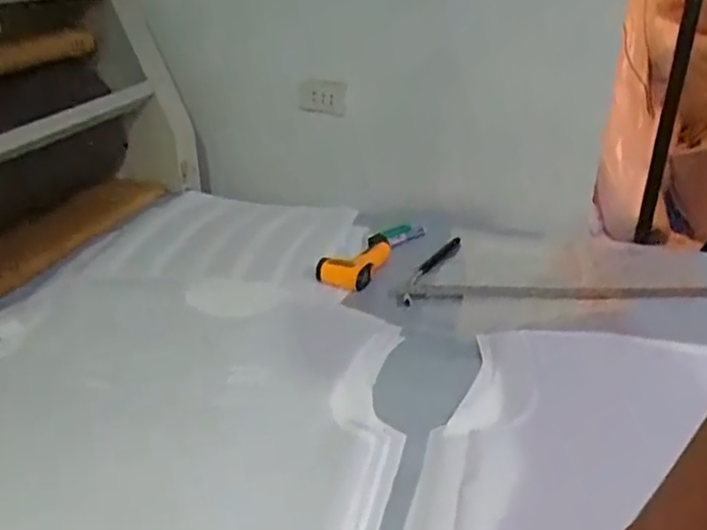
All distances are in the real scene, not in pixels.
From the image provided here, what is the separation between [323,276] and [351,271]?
0.05 meters

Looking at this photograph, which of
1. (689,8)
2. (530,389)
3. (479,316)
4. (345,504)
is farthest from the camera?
(689,8)

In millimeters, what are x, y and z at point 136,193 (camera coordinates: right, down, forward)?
(-429, -142, 1315)

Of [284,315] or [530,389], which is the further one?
[284,315]

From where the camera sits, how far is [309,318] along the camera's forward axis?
3.334 ft

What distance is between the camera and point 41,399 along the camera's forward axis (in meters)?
0.83

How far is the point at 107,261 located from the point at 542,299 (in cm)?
70.3

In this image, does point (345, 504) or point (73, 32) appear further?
point (73, 32)

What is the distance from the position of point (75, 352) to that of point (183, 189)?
0.57 meters

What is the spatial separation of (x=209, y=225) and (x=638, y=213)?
1933 millimetres

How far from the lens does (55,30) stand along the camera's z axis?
1.24 metres

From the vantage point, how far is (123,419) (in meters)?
0.82

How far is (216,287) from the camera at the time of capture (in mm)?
1120

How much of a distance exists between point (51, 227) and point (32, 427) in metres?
0.54

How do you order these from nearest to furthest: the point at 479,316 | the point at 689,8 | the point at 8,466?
the point at 8,466
the point at 479,316
the point at 689,8

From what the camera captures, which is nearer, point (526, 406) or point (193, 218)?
point (526, 406)

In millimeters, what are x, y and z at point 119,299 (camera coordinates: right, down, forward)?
(-362, 53, 1029)

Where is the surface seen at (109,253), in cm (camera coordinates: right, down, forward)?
(-40.7, -1.8, 110.8)

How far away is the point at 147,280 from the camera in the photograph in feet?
3.59

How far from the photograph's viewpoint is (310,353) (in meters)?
0.94

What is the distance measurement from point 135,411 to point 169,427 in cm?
5.0

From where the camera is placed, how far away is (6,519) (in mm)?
710

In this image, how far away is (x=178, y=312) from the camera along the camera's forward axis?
39.96 inches
